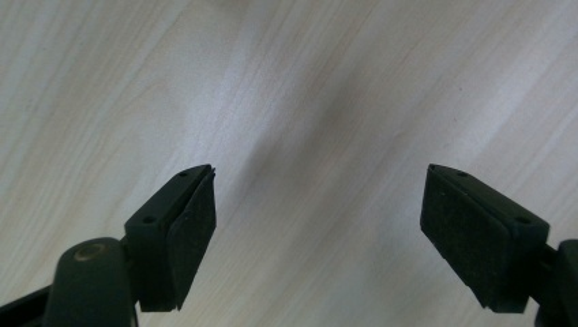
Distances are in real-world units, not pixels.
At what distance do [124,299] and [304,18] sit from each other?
125 millimetres

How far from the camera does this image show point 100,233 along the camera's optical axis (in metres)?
0.154

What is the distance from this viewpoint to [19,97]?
0.139 metres

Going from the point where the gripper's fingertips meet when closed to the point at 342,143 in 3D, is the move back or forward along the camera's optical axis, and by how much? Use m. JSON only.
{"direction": "forward", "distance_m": 0.030}

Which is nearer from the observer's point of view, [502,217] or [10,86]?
[502,217]

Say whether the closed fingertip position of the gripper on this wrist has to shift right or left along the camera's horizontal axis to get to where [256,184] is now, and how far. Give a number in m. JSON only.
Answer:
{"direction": "left", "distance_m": 0.026}

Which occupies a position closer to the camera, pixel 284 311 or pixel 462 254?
pixel 462 254

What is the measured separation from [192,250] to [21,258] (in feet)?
0.469

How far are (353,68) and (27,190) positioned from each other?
0.172m

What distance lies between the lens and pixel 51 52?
13.5 cm

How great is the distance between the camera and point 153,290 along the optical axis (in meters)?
0.067

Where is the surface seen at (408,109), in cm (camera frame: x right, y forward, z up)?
(5.6, 14.0, 2.6)

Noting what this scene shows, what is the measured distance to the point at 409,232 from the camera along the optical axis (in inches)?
5.99

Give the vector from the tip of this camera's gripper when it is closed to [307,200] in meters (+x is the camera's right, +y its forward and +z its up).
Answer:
(-0.001, 0.036, -0.011)

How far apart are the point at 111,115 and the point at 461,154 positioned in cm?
17.0

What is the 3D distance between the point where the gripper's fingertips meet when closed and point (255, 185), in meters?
0.044

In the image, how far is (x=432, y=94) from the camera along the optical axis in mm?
139

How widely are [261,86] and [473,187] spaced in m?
0.096

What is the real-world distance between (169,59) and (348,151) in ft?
0.309

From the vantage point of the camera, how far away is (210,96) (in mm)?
139

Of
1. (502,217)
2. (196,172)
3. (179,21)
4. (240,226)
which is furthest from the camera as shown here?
(240,226)

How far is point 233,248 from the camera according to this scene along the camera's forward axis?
0.155 m

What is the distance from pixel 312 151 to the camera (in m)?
0.145

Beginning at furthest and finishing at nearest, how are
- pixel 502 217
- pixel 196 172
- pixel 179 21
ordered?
pixel 179 21 > pixel 196 172 > pixel 502 217

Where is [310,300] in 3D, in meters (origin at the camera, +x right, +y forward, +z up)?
(0.011, 0.161, -0.075)

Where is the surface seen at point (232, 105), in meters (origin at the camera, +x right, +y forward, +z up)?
(-0.027, 0.140, 0.027)
